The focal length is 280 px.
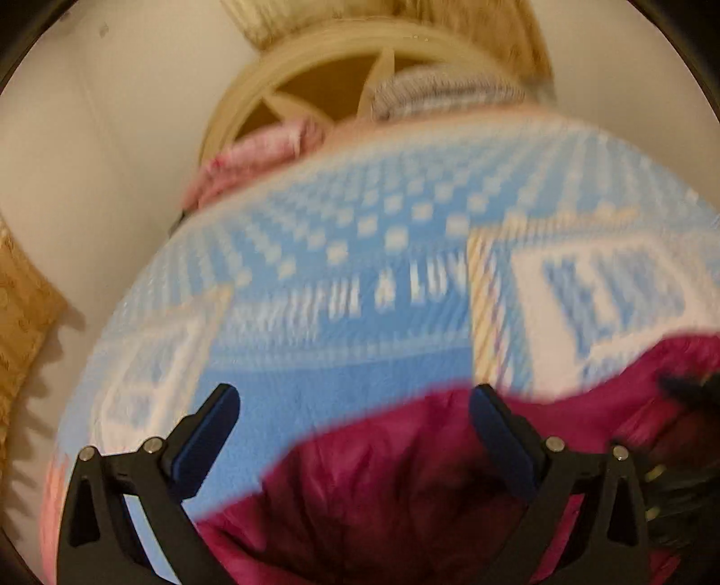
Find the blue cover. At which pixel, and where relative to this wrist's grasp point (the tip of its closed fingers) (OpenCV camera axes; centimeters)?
(314, 360), offset (-2.7, 0.9, 7.4)

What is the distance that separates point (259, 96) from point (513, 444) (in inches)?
55.63

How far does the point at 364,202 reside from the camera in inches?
14.21

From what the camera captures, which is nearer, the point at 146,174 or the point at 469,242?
the point at 469,242

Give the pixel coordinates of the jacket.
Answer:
(396, 485)

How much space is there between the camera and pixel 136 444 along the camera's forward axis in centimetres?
18.9

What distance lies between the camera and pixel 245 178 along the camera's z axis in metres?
0.749

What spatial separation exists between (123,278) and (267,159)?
4.195 ft

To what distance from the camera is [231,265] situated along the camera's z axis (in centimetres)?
36.3

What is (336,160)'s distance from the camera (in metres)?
0.580

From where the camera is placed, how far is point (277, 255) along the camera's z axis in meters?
0.335

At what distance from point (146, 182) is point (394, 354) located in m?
1.903

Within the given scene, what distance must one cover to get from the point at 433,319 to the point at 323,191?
1.118ft

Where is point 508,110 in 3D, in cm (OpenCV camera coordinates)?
(50.4, -61.1, 60.1)

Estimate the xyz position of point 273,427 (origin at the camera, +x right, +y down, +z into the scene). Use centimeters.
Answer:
(-5.3, 8.7, 17.2)

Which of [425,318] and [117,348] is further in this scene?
[117,348]

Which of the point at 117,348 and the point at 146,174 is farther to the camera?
the point at 146,174

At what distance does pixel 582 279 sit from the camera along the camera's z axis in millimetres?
166

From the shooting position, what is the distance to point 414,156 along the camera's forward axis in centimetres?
45.0
